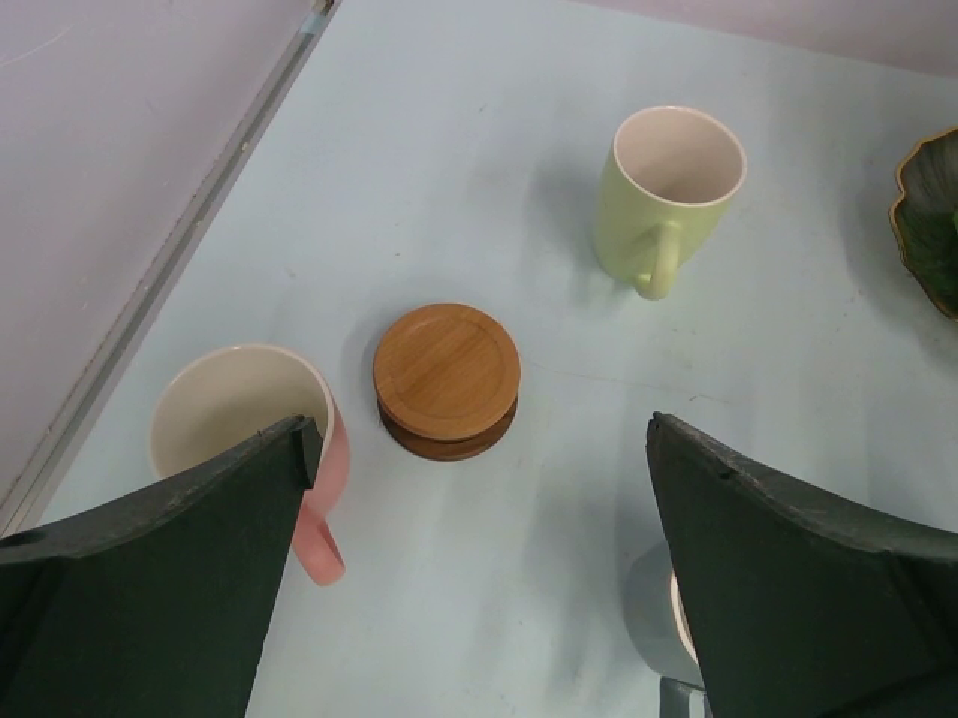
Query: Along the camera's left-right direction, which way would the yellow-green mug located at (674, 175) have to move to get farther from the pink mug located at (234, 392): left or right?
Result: right
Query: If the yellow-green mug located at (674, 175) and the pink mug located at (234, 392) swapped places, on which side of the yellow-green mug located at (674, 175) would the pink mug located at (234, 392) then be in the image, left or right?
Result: right
